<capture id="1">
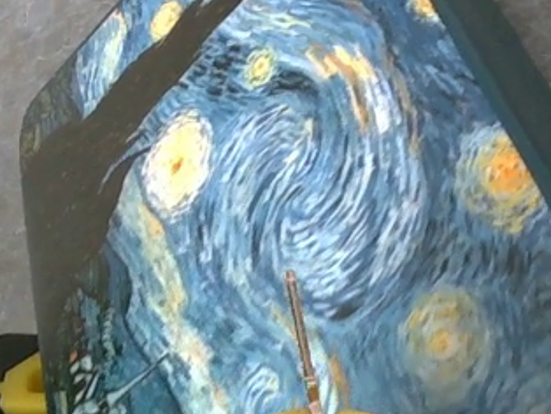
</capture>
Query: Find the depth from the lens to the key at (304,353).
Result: 115mm
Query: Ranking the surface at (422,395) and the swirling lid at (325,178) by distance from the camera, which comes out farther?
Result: the swirling lid at (325,178)
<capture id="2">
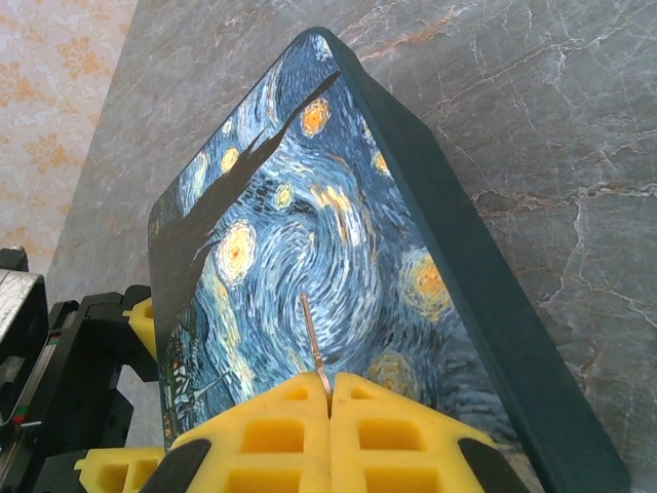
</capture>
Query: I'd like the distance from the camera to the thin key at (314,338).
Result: 111mm
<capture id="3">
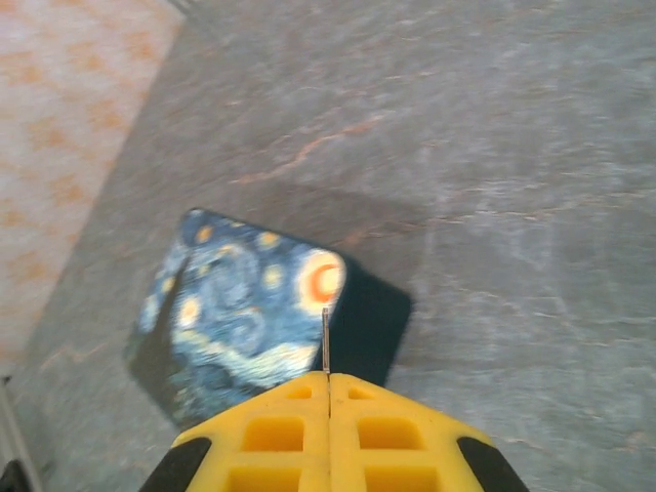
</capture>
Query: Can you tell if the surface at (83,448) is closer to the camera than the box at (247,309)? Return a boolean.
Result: false
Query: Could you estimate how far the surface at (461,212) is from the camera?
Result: 252mm
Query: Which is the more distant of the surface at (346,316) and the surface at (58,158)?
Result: the surface at (58,158)
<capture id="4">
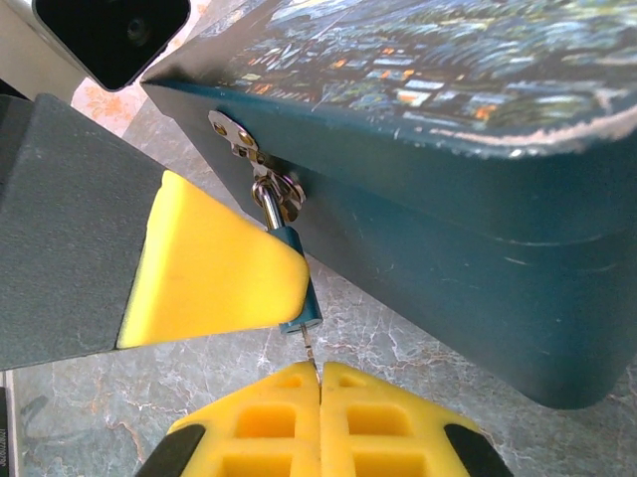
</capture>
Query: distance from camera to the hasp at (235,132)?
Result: 99mm
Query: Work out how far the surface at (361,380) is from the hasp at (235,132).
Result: 66mm
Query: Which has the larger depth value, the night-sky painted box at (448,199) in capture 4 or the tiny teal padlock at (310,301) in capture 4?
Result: the tiny teal padlock
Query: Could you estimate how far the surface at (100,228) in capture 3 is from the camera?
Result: 602mm
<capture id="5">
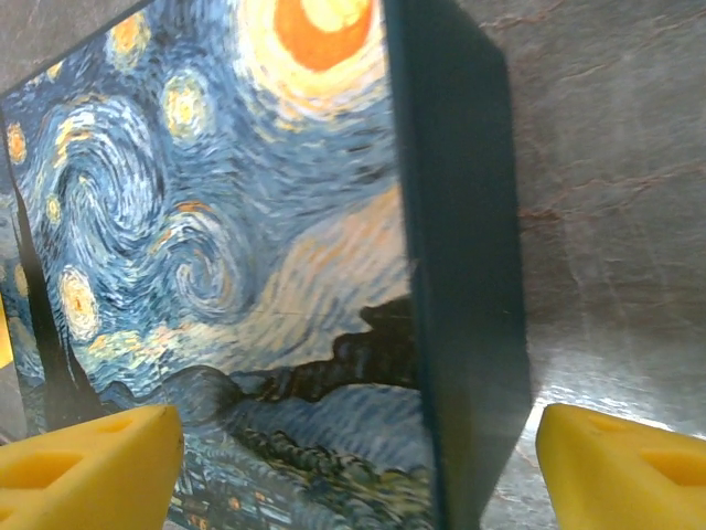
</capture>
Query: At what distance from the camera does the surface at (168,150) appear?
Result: 96mm
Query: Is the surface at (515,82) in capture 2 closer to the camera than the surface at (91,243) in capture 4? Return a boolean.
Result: false
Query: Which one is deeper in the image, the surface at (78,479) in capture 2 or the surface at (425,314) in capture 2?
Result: the surface at (78,479) in capture 2
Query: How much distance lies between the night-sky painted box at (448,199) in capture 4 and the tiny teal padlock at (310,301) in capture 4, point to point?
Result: 50mm
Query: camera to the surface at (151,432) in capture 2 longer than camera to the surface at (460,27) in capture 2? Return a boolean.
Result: true
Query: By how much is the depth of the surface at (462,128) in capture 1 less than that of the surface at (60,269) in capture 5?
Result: 27mm
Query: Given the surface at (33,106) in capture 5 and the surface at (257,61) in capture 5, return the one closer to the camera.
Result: the surface at (257,61) in capture 5
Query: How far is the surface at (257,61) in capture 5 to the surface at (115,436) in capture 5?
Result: 72mm
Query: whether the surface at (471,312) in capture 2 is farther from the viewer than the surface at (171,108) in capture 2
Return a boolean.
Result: false
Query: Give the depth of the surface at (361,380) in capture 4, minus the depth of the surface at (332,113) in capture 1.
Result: -41mm
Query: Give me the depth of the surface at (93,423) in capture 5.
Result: 81mm
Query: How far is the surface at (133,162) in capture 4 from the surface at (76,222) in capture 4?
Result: 16mm
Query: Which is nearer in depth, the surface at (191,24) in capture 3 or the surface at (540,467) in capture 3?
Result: the surface at (540,467) in capture 3
